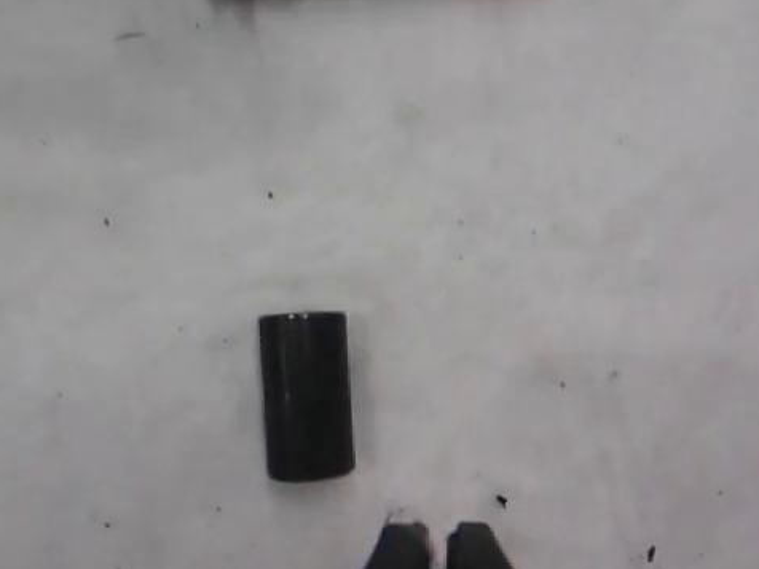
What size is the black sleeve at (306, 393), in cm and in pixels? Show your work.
Actual size: about 3.5 cm
Endpoints: (301, 312), (312, 481)
Apparent size = sqrt((312 - 301)^2 + (481 - 312)^2) = 169 px
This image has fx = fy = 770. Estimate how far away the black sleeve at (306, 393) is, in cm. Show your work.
Distance = focal length * actual size / apparent size = 770 * 3.5 / 169 = 15.9 cm
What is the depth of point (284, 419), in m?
0.157
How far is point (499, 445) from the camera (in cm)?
17.6
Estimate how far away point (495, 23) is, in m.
0.173
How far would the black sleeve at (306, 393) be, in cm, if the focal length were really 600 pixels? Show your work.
Distance = focal length * actual size / apparent size = 600 * 3.5 / 169 = 12.4 cm
